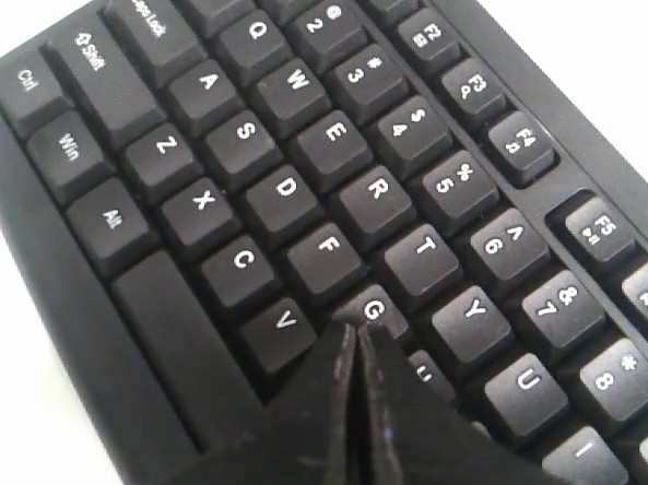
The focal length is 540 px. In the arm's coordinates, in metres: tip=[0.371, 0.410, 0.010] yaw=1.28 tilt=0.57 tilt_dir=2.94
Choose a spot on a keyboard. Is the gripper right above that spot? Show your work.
Keyboard: pixel (238, 175)
Where the gripper would land: (355, 390)
Error right in the picture ~ -0.030 m
Error up in the picture ~ 0.052 m
Picture right, in the arm's axes = (cos(yaw), sin(yaw)) = (cos(1.28), sin(1.28)) = (0.287, 0.958)
Picture up, in the arm's axes = (-sin(yaw), cos(yaw)) = (-0.958, 0.287)
Move = error right * picture right + error up * picture up = -0.030 * (0.287, 0.958) + 0.052 * (-0.958, 0.287) = (-0.058, -0.014) m
Goal = tip + move = (0.371, 0.410) + (-0.058, -0.014) = (0.313, 0.396) m
Length of the move = sqrt((-0.058)**2 + (-0.014)**2) = 0.060 m
Lined up (within 0.02 m)? 0.060 >= 0.02, so no
